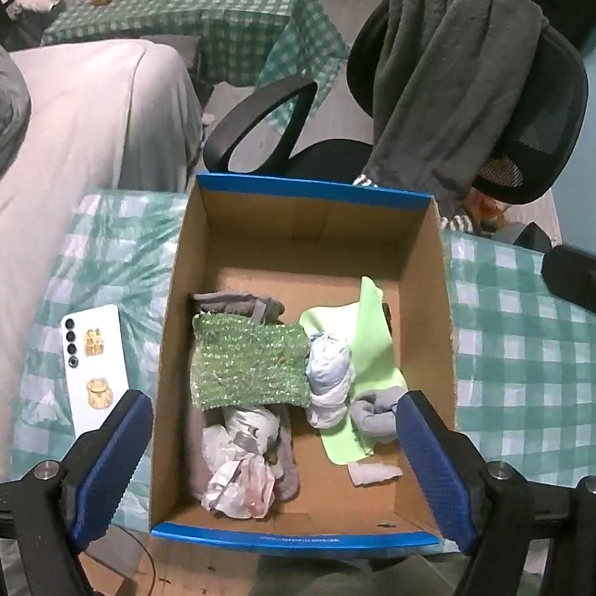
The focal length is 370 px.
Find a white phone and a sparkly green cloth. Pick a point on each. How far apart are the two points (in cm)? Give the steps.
White phone: pixel (95, 371), depth ~ 36.2 cm
Sparkly green cloth: pixel (242, 362), depth ~ 29.7 cm
Gap across the image ~ 17.0 cm
Depth gap = 36.2 - 29.7 = 6.5 cm
Total distance = sqrt(gap across the image**2 + depth gap**2) = sqrt(17.0**2 + 6.5**2) = 18.2 cm
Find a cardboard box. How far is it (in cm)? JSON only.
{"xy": [303, 243], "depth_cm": 41.9}
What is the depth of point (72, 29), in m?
1.135
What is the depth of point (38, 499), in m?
0.065
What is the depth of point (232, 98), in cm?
143.7
